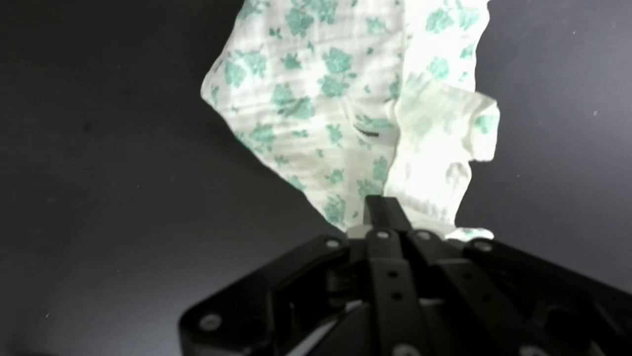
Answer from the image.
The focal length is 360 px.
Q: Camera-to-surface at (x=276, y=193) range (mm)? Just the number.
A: 267
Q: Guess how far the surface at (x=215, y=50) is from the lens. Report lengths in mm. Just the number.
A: 224
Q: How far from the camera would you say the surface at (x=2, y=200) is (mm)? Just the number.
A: 279
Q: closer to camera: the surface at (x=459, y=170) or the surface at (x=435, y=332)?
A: surface at (x=435, y=332)
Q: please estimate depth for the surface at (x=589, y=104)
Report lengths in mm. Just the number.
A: 228
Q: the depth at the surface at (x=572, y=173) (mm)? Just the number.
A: 250
